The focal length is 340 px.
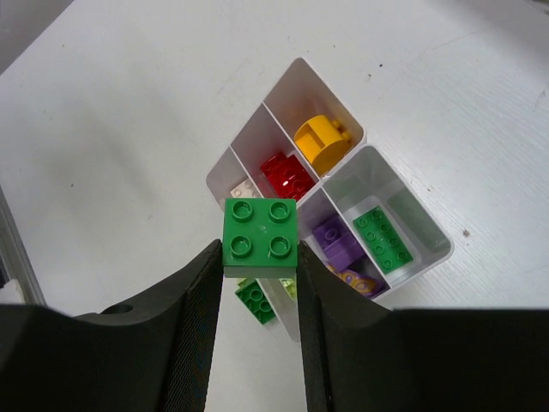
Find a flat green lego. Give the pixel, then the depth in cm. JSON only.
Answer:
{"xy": [383, 239], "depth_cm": 33.6}

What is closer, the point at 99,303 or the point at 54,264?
the point at 99,303

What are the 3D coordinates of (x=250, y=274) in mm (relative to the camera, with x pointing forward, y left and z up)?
(144, 10, -27)

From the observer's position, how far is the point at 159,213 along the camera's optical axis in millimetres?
447

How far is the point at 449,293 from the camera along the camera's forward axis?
1.063 feet

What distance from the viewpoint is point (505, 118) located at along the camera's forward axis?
0.340m

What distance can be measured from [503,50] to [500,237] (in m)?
0.201

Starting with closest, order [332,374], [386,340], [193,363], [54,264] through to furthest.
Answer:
[386,340] → [332,374] → [193,363] → [54,264]

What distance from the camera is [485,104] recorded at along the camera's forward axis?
1.143 ft

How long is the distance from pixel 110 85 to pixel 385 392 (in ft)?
1.959

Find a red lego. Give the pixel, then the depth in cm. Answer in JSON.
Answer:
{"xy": [287, 176], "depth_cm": 35.4}

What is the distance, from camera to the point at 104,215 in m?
0.476

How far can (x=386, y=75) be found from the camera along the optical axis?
1.273 ft

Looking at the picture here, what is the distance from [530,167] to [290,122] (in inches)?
9.41

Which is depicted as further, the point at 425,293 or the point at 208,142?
the point at 208,142

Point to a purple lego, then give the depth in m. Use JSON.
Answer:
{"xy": [339, 240], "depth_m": 0.316}

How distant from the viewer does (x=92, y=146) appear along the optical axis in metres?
0.511

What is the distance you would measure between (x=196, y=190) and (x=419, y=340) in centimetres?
42.2

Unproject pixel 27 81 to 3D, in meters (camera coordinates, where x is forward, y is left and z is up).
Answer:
(0.592, 0.440, 0.232)

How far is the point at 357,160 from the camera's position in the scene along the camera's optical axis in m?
0.256
